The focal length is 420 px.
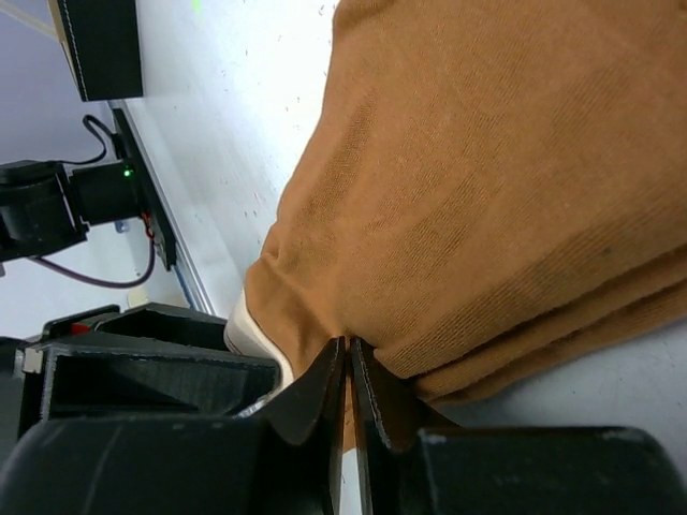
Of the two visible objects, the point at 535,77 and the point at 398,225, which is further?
the point at 398,225

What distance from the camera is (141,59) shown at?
0.34 metres

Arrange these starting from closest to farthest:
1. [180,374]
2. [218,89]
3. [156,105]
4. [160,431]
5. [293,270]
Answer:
[160,431]
[293,270]
[180,374]
[218,89]
[156,105]

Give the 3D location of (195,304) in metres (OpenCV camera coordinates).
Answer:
(-0.163, 0.042, 0.439)

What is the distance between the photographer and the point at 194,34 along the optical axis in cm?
21.5

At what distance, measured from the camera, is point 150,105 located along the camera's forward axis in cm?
36.3

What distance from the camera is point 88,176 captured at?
42.8 centimetres

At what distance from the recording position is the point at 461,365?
0.10 m

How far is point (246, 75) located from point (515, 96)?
0.451 ft

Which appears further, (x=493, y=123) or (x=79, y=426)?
(x=493, y=123)

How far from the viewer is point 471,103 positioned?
0.242 ft

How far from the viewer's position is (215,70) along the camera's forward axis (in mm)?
203

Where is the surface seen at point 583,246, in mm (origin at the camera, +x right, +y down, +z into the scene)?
(34, -3, 61)

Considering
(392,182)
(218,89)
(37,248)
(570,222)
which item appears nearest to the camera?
(570,222)

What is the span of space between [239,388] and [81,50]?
0.979 feet

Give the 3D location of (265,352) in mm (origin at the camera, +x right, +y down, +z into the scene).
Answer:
(-34, 35, 166)

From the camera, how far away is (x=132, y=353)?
0.16 metres

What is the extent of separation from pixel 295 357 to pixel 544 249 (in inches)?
4.23

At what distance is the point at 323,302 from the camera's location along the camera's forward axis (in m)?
0.14

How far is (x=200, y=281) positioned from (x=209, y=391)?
243 millimetres

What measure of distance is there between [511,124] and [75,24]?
34.6cm

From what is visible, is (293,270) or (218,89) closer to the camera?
(293,270)

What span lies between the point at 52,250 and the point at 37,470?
0.47 m
